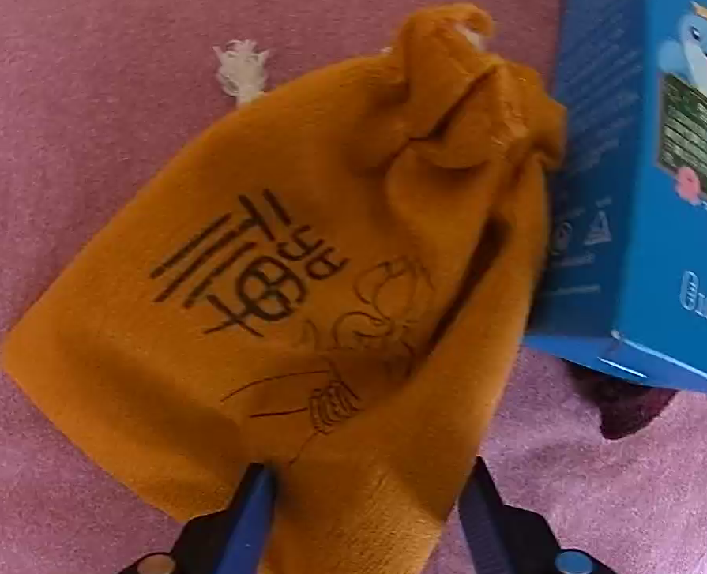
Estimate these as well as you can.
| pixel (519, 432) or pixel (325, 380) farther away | pixel (519, 432) |
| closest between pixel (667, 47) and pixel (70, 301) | pixel (667, 47) |
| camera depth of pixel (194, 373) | 10.1 cm |
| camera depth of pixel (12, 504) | 10.8 cm |
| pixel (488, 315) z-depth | 8.6 cm |
